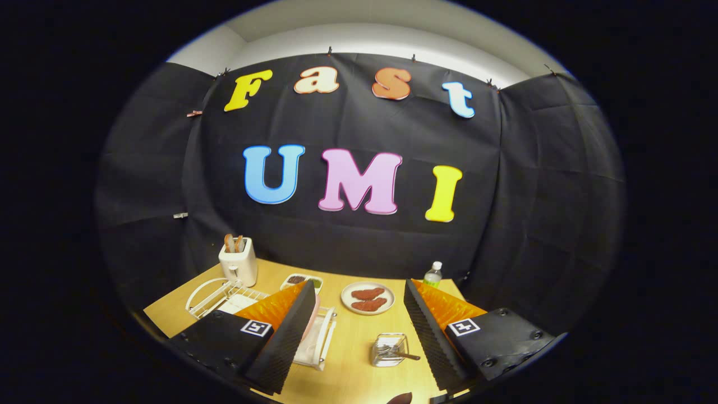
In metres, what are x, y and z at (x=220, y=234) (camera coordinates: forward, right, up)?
(0.808, -0.821, -0.164)

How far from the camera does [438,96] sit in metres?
0.725

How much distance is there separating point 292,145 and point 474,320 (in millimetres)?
874

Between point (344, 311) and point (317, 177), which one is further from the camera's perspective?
point (317, 177)

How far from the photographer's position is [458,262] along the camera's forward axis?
89.3cm

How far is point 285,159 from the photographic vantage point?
75.5 centimetres

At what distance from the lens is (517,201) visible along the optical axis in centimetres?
71.3

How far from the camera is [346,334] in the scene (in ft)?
1.382

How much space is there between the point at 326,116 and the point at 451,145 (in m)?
0.613

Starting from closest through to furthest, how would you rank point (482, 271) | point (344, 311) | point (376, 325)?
1. point (376, 325)
2. point (344, 311)
3. point (482, 271)

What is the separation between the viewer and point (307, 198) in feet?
2.609

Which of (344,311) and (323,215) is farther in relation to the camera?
(323,215)

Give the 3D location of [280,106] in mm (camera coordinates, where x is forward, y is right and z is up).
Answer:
(703, -413, 583)

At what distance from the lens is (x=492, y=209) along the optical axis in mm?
856

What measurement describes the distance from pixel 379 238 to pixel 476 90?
45.48 inches

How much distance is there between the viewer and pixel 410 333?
0.429m

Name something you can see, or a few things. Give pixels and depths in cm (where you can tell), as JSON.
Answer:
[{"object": "single white wire dish rack", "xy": [224, 294]}, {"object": "wooden bench", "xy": [353, 342], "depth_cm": 38.6}]

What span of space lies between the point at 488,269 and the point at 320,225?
3.151 ft
